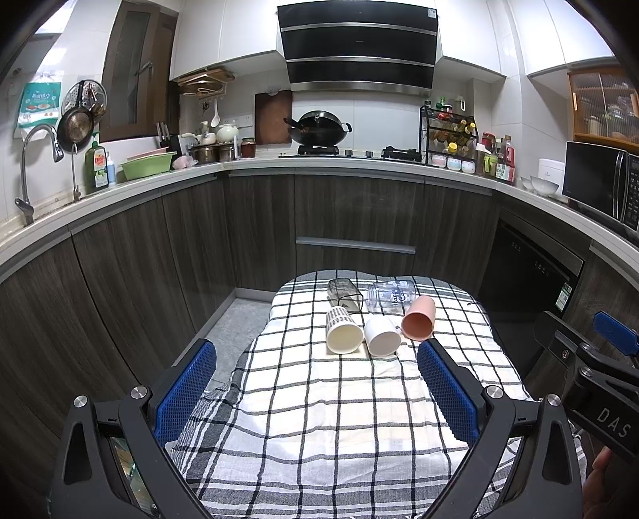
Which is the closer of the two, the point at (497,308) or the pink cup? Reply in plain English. It's the pink cup.
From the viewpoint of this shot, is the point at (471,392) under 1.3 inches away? No
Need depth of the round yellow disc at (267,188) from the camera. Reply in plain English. This image doesn't seem to have a round yellow disc in it.
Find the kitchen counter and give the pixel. (320,162)
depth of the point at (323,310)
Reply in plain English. The point at (323,310) sits about 24 inches away.
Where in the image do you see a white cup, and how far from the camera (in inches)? (382,335), 18 inches
